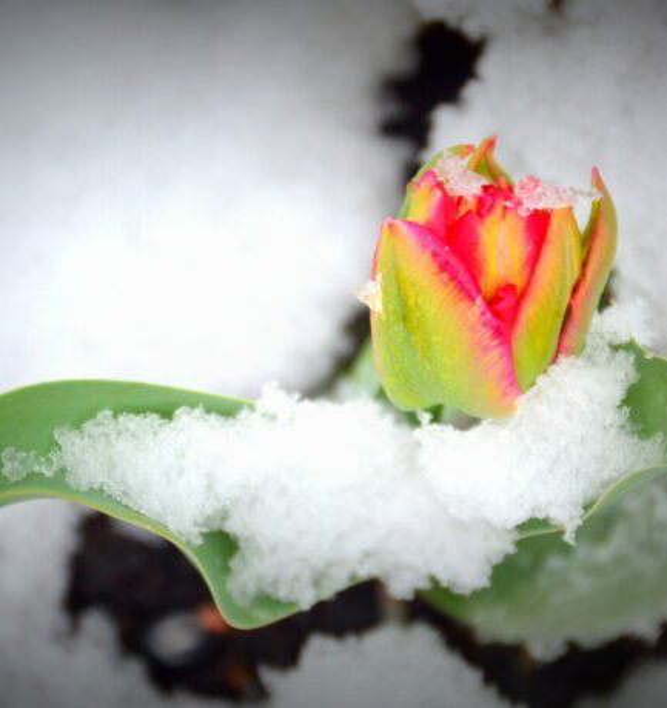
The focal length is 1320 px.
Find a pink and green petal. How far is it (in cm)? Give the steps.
Pixel: (438, 330)
Edge pixels: (385, 222), (479, 416)
Size in the image = sqrt((479 - 385)^2 + (416 - 222)^2) = 216 px
True size: about 3.8 cm
Depth = focal length * true size / size in the image = 1320 * 3.8 / 216 = 23.2 cm
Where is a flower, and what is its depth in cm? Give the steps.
Pixel: (484, 282)
Edge pixels: (401, 408), (595, 171)
Size in the image = sqrt((595 - 401)^2 + (408 - 171)^2) = 306 px
True size: about 5.4 cm
Depth = focal length * true size / size in the image = 1320 * 5.4 / 306 = 23.3 cm
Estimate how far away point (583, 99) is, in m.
0.344
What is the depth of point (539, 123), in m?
0.346
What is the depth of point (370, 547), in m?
0.277
